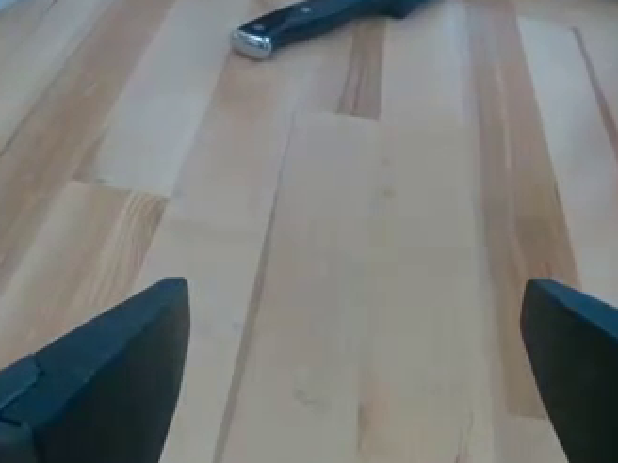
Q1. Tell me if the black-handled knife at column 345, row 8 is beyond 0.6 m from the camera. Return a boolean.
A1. False

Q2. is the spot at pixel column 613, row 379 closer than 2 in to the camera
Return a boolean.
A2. False

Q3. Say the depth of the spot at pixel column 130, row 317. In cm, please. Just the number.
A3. 8.7

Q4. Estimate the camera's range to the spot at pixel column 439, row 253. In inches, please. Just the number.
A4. 10.3

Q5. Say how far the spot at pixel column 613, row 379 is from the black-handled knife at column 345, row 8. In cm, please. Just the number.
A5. 33.1

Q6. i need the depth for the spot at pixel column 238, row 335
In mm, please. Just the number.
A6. 223

